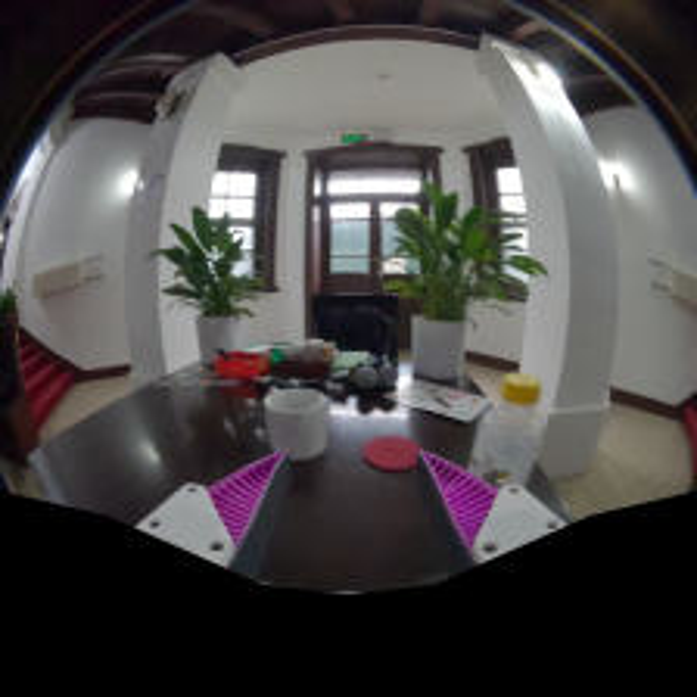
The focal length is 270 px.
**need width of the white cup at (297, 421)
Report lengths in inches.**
I'd put it at 3.5 inches.

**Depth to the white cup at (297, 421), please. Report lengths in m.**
It's roughly 0.350 metres from the lens.

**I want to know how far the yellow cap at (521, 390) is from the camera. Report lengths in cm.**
Somewhere near 19.4 centimetres.

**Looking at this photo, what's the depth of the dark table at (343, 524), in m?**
I'd estimate 0.247 metres.

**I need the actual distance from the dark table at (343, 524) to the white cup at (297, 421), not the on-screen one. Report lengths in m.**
Roughly 0.151 metres in a straight line.

